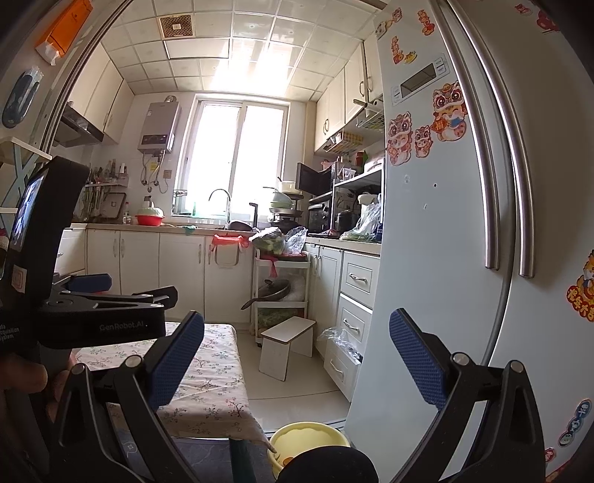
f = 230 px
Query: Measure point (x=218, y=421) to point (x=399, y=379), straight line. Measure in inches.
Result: It's about 16.7 inches.
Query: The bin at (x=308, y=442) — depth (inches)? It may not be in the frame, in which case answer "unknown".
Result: About 20.2 inches from the camera.
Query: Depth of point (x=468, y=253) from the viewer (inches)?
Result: Roughly 12.8 inches from the viewpoint.
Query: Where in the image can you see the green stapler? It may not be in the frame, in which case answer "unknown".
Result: unknown
